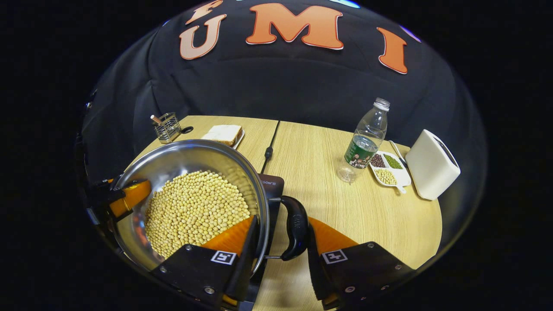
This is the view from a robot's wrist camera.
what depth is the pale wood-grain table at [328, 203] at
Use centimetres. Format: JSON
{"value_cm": 28.0}
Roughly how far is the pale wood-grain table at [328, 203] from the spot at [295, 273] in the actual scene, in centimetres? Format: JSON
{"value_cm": 17.7}
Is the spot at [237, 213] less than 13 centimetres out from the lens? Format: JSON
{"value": false}
